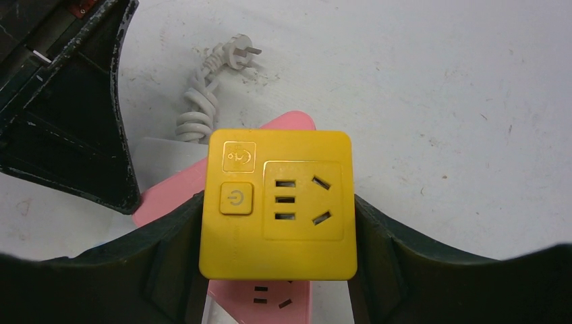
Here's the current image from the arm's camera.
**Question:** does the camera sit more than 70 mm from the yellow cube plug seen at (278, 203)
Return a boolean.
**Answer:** true

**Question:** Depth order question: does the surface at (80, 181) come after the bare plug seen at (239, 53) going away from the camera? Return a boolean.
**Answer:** false

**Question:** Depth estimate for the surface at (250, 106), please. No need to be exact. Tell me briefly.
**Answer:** It's 286 mm away.

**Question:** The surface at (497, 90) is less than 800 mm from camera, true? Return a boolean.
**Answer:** true

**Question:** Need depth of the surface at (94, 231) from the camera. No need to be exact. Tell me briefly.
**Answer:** 233 mm.

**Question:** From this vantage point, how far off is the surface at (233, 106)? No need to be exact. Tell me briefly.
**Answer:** I'd say 285 mm.

